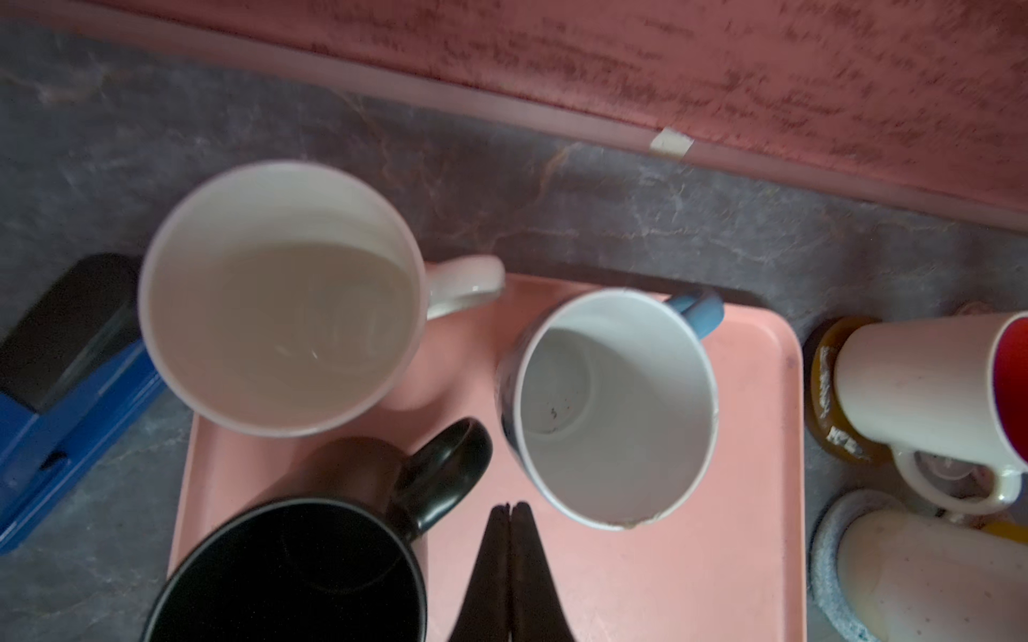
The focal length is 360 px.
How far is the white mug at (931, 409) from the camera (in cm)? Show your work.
True size ≈ 11.5 cm
Endpoints: (931, 319), (931, 501)
Size in pixels = 501 - 319 = 182 px
Depth = focal length · true size / size in pixels = 360 · 11.5 / 182 = 22.7 cm
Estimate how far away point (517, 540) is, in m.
0.079
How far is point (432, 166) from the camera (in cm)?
23.6
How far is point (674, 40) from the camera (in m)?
0.214
